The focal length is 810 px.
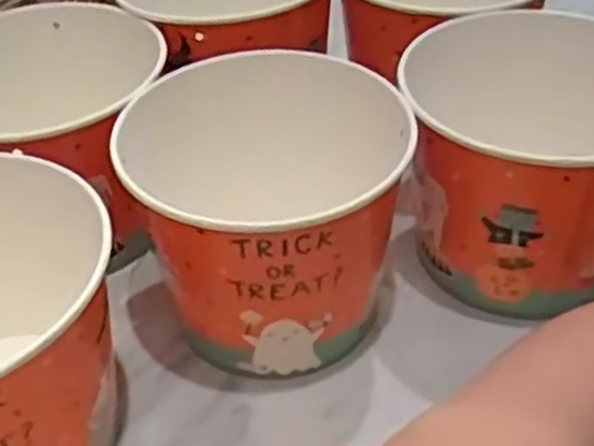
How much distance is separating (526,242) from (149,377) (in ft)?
0.757

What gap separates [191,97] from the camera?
1.622 ft

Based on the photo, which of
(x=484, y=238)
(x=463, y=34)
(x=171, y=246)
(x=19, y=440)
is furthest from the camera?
(x=463, y=34)

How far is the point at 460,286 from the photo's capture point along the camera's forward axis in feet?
1.681

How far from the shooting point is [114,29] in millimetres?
570

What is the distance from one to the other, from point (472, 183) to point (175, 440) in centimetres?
21.6

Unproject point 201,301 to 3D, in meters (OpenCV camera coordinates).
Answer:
(-0.052, 0.042, 0.438)

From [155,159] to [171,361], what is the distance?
0.124 meters

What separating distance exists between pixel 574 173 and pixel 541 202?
2.5cm

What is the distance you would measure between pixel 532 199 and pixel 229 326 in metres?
0.177

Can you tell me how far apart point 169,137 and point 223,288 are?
12.5 centimetres

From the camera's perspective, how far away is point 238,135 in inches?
19.83

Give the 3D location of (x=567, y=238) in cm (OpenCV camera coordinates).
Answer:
(14.8, 0.8, 45.1)

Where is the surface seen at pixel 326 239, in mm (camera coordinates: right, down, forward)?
(14, 8, 400)

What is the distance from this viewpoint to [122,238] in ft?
1.716

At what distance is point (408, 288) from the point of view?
52.3 cm

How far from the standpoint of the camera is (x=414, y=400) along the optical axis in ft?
1.526

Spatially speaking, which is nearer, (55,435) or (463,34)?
(55,435)

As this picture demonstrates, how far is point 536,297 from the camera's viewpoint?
0.498m

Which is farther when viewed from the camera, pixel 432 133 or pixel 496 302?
pixel 496 302

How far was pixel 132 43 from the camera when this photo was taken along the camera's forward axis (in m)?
0.581

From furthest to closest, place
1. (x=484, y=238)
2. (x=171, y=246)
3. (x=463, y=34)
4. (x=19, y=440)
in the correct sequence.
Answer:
(x=463, y=34) > (x=484, y=238) > (x=171, y=246) > (x=19, y=440)
